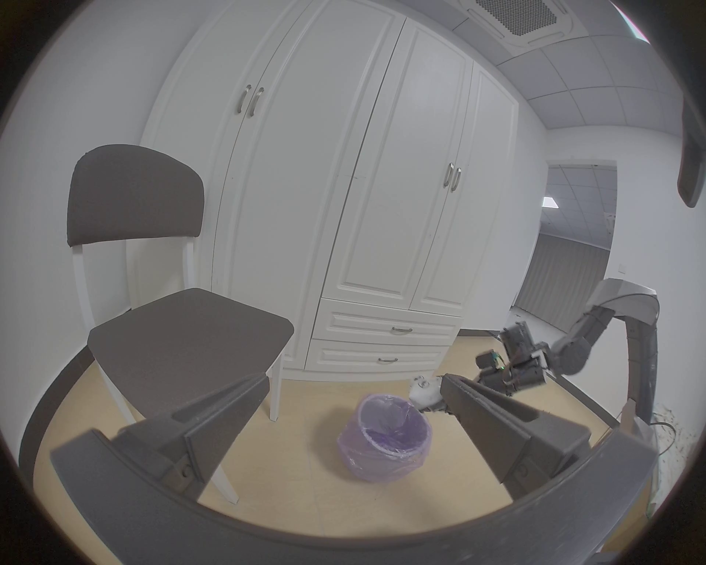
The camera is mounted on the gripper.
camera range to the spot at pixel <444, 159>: 643 mm
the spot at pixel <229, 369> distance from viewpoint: 279 mm
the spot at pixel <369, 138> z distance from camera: 556 mm
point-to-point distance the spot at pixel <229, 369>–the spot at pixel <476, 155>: 1134 mm
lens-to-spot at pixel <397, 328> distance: 847 mm
